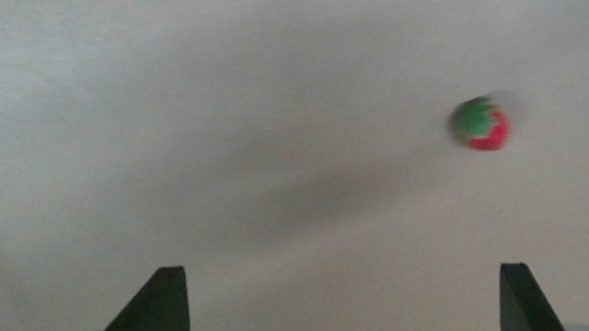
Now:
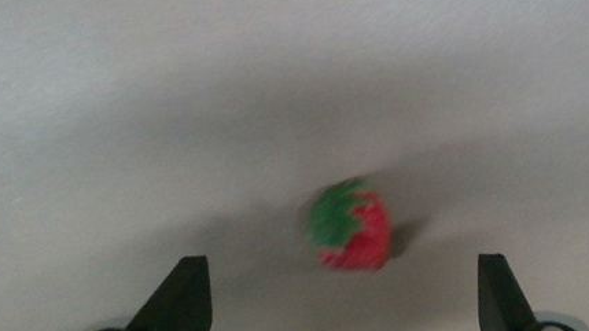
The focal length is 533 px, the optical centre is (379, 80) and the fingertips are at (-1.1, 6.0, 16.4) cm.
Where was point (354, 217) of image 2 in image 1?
[491, 118]
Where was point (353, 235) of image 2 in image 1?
[492, 127]
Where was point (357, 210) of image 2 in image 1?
[495, 112]
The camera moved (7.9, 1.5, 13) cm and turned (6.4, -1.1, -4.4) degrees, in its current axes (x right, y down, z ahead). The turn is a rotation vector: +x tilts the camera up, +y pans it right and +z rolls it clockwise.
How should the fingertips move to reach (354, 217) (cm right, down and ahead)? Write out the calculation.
Same point in image 1: (491, 118)
Lens distortion: small
Without the rotation = (491, 118) rotated by (-6.4, 1.1, 4.4) degrees = (498, 188)
Disparity in x = 498 − 354 = 144 px
Pixels from centre = 498 − 379 = 119 px
Depth = (focal length × move right − pixels from centre × move ahead) / disparity = (533 × 7.9 − 119 × 13) / 144 = (4210.7 − 1547) / 144 = 2663.7 / 144 = 18.5 cm
Right of the camera = (x − centre x) × depth / focal length = (354 − 379) × 18.5 / 533 = -0.9 cm
Down from the camera = (y − centre y) × depth / focal length = (217 − 80) × 18.5 / 533 = 4.8 cm
From the fingertips = (right, down, depth) − fingertips = (-0.9, 4.8, 18.5) − (-1.1, 6.0, 16.4) = (0.2, -1.2, 2.1) cm
If I closed now, would that point be between the fingertips? no
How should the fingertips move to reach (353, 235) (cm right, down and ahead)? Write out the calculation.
Same point in image 1: (492, 127)
Lens distortion: small
Without the rotation = (492, 127) rotated by (-6.4, 1.1, 4.4) degrees = (498, 197)
Disparity in x = 498 − 353 = 145 px
Pixels from centre = 498 − 379 = 119 px
Depth = (focal length × move right − pixels from centre × move ahead) / disparity = (533 × 7.9 − 119 × 13) / 145 = (4210.7 − 1547) / 145 = 2663.7 / 145 = 18.4 cm
Right of the camera = (x − centre x) × depth / focal length = (353 − 379) × 18.4 / 533 = -0.9 cm
Down from the camera = (y − centre y) × depth / focal length = (235 − 80) × 18.4 / 533 = 5.4 cm
From the fingertips = (right, down, depth) − fingertips = (-0.9, 5.4, 18.4) − (-1.1, 6.0, 16.4) = (0.2, -0.6, 2.0) cm
If I closed now, would that point be between the fingertips? no
